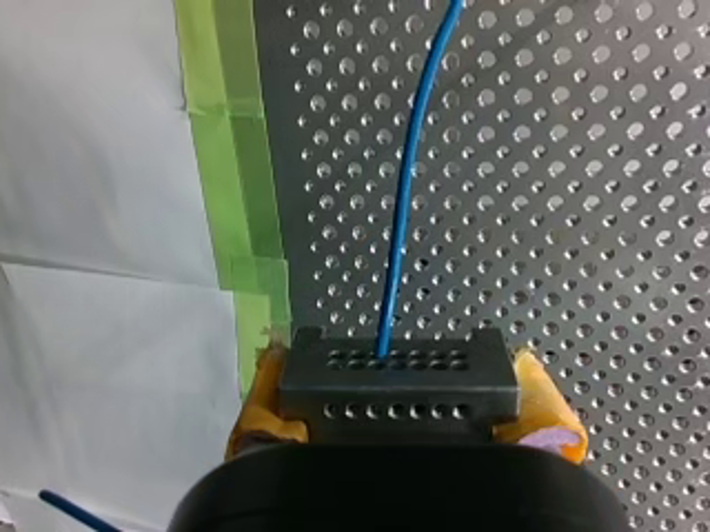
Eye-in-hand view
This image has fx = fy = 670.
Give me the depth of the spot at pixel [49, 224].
Approximately 49.7 centimeters.
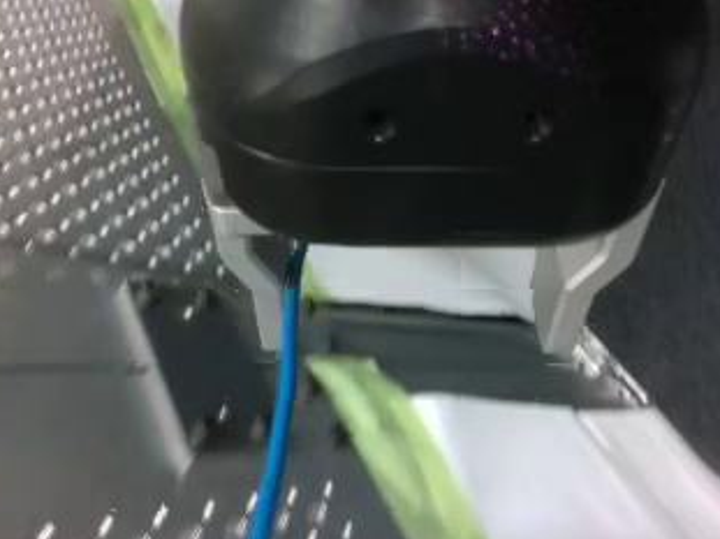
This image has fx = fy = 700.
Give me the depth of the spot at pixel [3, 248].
Approximately 31.2 centimeters.
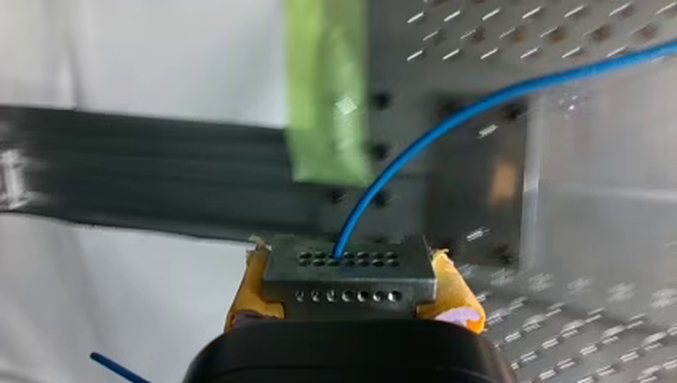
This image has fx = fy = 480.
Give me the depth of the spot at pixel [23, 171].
Approximately 40.4 centimeters.
